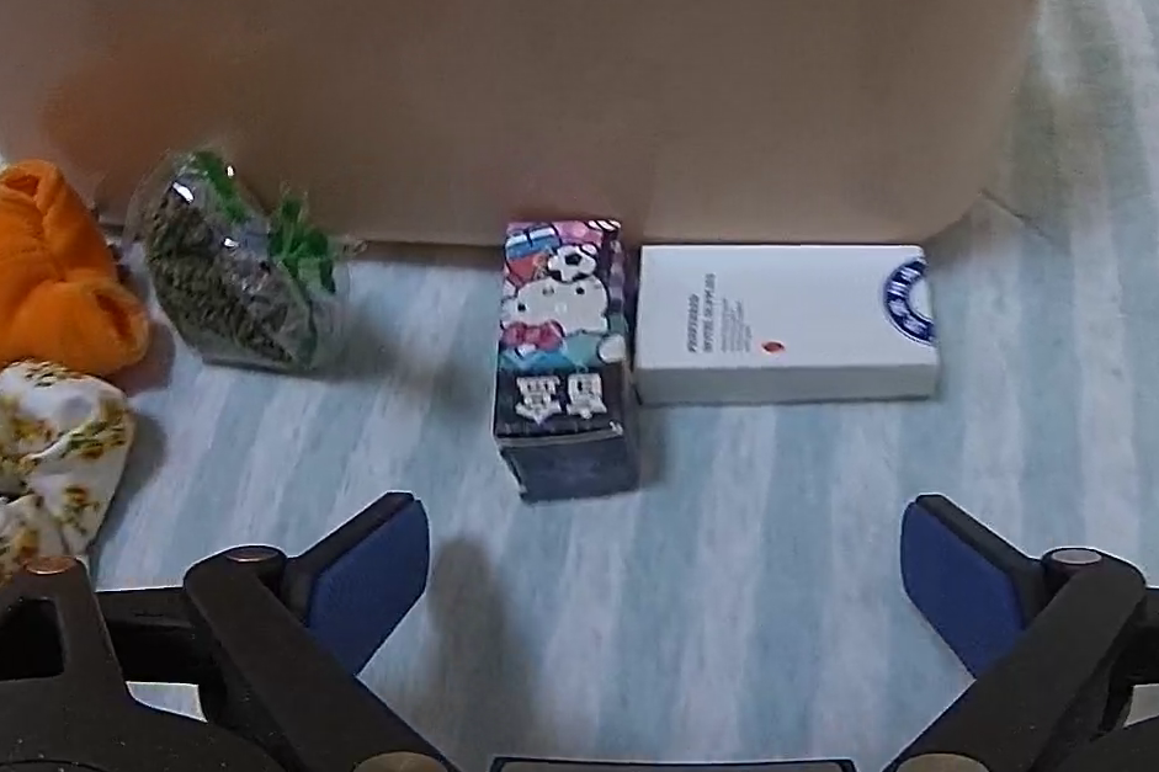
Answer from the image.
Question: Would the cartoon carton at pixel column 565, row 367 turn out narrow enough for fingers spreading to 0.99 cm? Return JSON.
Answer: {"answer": false}

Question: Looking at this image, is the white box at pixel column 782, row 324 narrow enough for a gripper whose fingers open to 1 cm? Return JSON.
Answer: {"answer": false}

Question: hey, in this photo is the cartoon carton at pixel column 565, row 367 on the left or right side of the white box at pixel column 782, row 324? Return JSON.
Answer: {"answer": "left"}

